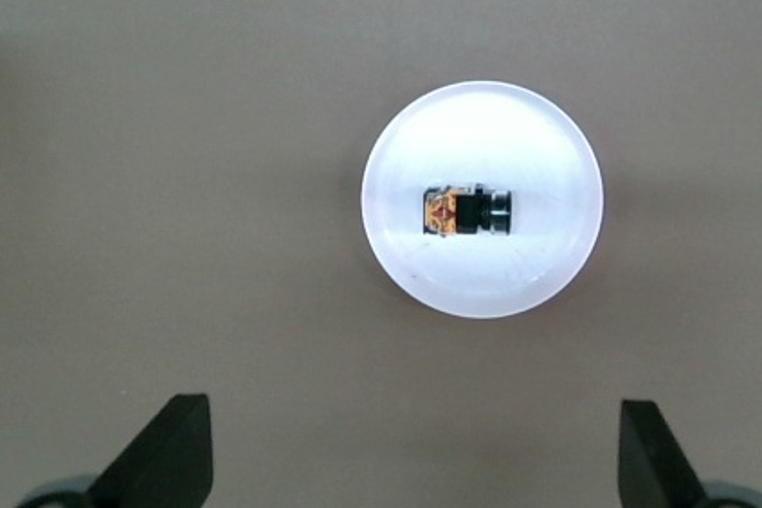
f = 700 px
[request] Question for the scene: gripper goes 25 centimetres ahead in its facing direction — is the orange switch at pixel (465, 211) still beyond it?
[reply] yes
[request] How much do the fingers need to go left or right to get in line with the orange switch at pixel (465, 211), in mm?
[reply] Around 13 millimetres right.
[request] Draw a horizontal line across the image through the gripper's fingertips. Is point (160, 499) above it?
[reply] No.
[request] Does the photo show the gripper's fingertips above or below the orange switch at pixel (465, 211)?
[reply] The gripper's fingertips appear below the orange switch at pixel (465, 211) in the photo.
